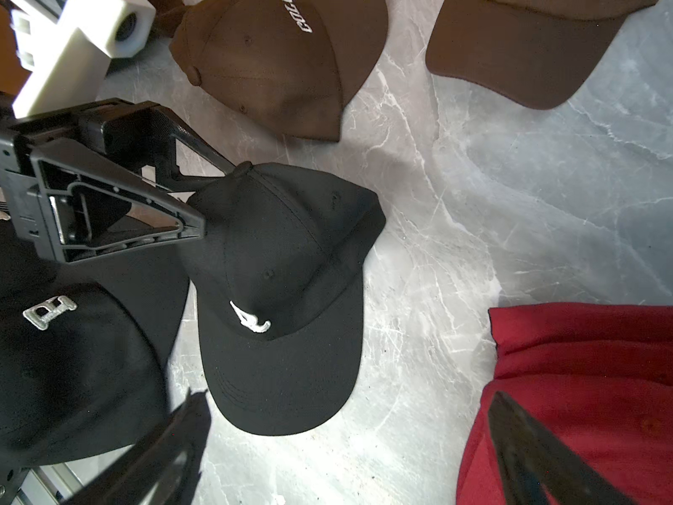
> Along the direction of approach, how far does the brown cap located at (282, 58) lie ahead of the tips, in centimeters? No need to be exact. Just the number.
25
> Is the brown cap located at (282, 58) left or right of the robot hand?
left
